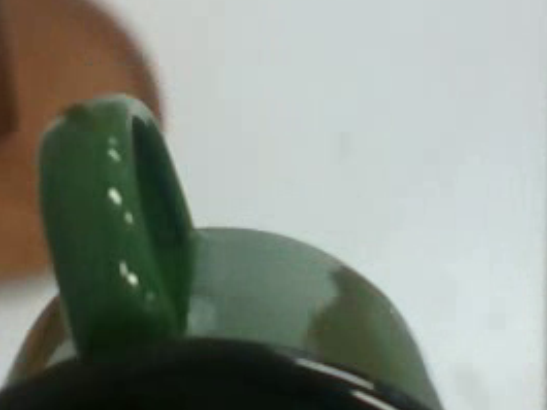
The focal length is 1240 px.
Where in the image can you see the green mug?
(279, 320)

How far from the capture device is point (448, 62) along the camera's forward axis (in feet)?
1.88

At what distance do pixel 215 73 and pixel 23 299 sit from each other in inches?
5.31

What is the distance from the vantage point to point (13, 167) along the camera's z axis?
0.51 metres

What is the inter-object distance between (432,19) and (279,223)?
13.1 centimetres

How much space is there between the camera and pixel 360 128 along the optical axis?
552 mm

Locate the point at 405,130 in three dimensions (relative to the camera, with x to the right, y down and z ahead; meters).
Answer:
(0.058, -0.033, 0.554)

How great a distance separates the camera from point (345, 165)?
0.54 meters

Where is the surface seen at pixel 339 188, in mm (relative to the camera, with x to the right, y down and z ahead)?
(28, -7, 535)

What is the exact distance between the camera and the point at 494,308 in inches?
20.50

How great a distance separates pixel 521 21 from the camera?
1.933ft

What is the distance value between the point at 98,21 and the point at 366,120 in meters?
0.12

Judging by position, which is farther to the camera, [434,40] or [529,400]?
[434,40]

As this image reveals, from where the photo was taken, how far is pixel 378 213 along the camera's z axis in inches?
20.97

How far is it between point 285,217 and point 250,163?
0.095 ft

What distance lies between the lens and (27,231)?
49.9 cm
